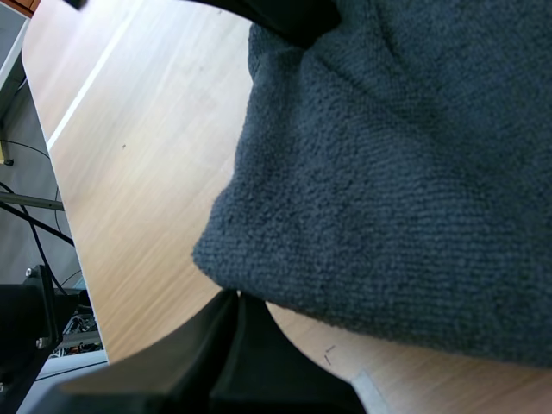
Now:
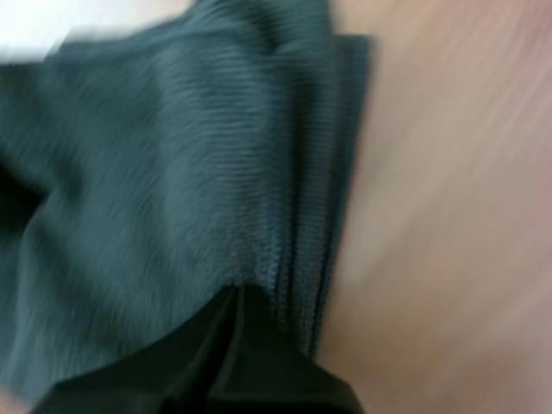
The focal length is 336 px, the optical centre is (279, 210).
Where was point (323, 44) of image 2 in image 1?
out of view
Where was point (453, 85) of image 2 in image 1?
out of view
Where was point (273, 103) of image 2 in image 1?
out of view
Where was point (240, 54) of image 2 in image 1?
out of view
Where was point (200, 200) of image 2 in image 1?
out of view
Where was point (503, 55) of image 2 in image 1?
out of view
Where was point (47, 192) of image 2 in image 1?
out of view
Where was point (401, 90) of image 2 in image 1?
out of view
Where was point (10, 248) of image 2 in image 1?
[338, 36]
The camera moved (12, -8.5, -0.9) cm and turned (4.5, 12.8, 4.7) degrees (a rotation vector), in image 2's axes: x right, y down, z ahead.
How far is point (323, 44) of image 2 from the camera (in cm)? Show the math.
In image 1: out of view, so can't triangulate
Estimated depth ≈ 12.8 cm
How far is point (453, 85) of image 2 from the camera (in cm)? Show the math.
In image 1: out of view, so can't triangulate
Estimated depth ≈ 11.6 cm
